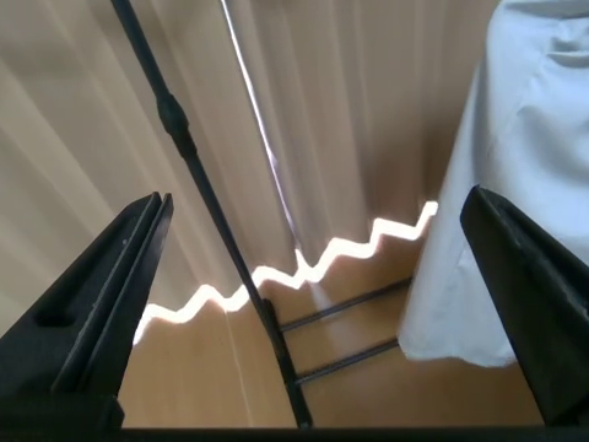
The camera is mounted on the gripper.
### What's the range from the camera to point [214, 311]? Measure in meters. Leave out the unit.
1.183

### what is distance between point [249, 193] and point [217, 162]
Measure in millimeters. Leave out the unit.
112

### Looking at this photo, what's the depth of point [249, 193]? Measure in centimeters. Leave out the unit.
90.4

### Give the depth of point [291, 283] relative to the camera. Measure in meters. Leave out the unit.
1.195

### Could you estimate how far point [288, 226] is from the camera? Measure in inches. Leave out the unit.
39.9

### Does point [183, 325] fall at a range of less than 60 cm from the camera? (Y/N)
N

